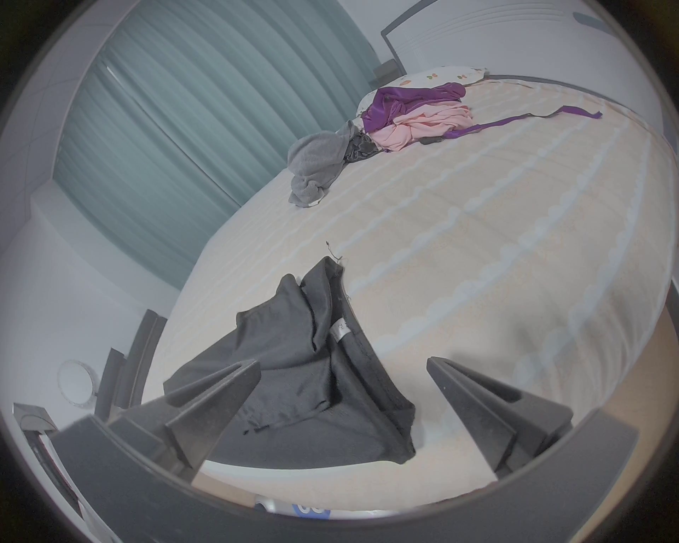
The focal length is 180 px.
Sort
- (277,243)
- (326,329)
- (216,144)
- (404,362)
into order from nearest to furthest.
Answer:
(404,362) → (326,329) → (277,243) → (216,144)

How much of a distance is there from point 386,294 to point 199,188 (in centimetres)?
190.6

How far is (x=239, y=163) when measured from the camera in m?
1.289

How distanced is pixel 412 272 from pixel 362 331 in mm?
76

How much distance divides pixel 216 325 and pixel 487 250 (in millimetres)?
488

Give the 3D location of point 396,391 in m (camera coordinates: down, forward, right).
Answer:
(0.090, 0.121, 0.044)

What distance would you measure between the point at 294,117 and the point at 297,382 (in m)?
1.657

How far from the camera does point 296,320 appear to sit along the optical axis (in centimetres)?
20.9

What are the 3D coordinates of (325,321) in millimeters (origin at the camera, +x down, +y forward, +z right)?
(48, 176, -13)

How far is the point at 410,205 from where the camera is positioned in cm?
23.1

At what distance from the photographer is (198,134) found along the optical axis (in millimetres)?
1021

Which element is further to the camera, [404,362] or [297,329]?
[297,329]

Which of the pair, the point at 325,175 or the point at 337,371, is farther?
the point at 325,175

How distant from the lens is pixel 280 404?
0.149 metres

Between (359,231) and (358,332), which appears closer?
(358,332)

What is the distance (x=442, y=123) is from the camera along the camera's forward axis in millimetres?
272

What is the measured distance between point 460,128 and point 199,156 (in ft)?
5.905

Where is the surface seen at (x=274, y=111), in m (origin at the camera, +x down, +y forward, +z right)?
(-1.226, 1.075, -0.490)

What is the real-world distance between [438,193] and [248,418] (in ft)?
1.149

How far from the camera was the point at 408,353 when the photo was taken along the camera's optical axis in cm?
13.5

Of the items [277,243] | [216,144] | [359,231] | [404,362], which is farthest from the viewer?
[216,144]

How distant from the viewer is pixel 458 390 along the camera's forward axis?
0.061 m

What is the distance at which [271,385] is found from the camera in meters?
0.170
